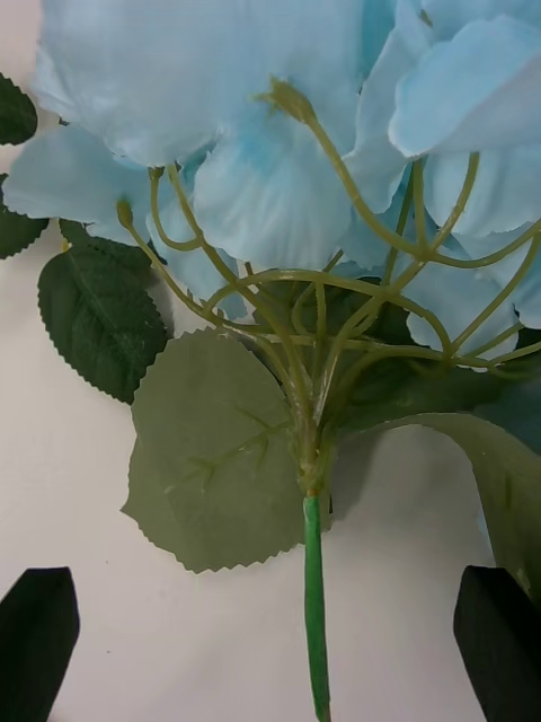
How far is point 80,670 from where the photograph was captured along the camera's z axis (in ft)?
0.71

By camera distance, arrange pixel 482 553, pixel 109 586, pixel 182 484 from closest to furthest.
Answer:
pixel 482 553, pixel 182 484, pixel 109 586

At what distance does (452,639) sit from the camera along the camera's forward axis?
0.15 meters

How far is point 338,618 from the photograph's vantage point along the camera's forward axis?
0.16 metres

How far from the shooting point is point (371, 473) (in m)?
0.15

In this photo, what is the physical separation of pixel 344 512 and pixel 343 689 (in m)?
0.07

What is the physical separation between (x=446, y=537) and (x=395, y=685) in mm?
61

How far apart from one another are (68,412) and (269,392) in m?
0.10

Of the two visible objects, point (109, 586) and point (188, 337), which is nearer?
point (188, 337)

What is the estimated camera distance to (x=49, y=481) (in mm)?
209

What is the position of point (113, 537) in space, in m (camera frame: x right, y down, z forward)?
(-0.070, 0.080, 0.199)

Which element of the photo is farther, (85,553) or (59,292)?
(85,553)

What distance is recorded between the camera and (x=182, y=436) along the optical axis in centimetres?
17.1

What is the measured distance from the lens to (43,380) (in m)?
0.20

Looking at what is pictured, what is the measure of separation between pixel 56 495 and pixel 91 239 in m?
0.12

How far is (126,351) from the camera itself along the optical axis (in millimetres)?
177

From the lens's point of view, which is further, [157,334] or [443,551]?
[157,334]

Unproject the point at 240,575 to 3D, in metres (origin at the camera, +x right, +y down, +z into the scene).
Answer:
(-0.011, 0.086, 0.176)

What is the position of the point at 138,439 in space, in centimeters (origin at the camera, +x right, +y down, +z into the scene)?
(-5.3, 3.2, 18.0)

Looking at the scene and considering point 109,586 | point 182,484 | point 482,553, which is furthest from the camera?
point 109,586

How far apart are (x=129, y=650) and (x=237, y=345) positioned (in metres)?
0.15

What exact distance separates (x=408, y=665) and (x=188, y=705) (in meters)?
0.10

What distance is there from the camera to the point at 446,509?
0.475ft
